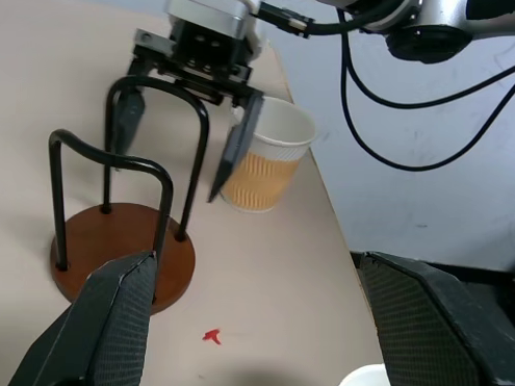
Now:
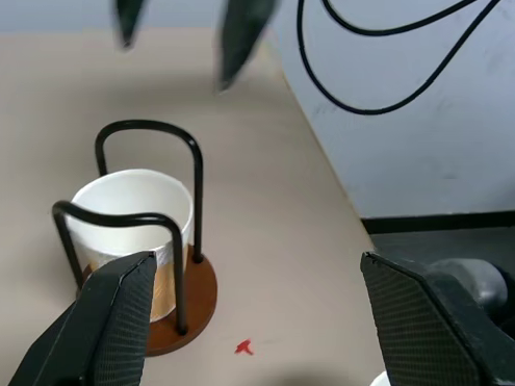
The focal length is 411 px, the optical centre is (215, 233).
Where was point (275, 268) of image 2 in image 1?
[254, 265]
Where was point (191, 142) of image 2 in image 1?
[203, 111]
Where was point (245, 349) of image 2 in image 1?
[213, 337]
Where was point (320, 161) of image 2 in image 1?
[313, 174]
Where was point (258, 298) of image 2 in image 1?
[233, 290]
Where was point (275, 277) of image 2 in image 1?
[253, 273]
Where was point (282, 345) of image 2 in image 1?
[250, 340]
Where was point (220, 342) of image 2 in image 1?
[188, 326]
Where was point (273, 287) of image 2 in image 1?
[249, 283]
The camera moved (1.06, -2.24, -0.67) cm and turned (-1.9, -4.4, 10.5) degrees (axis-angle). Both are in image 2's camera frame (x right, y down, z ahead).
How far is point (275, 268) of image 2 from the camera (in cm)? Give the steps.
Same point in image 1: (254, 265)
Lens distortion: small
Without the rotation = (254, 265) rotated by (1.9, 4.4, -10.5) degrees = (290, 241)
Disparity in y = 241 - 268 = -27 px
Pixels from centre = 241 - 233 = 8 px
Depth = (focal length · move down - pixels from centre · move ahead) / disparity = (411 · (-2.24) - 8 · (-0.67)) / (-27) = (-920.64 - (-5.36)) / (-27) = -915.28 / (-27) = 33.9 cm
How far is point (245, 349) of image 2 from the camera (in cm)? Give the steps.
Same point in image 1: (213, 337)
Lens distortion: small
Without the rotation = (213, 337) rotated by (1.9, 4.4, -10.5) degrees = (262, 319)
Disparity in y = 319 - 349 = -30 px
Pixels from centre = 319 - 233 = 86 px
Depth = (focal length · move down - pixels from centre · move ahead) / disparity = (411 · (-2.24) - 86 · (-0.67)) / (-30) = (-920.64 - (-57.62)) / (-30) = -863.02 / (-30) = 28.8 cm
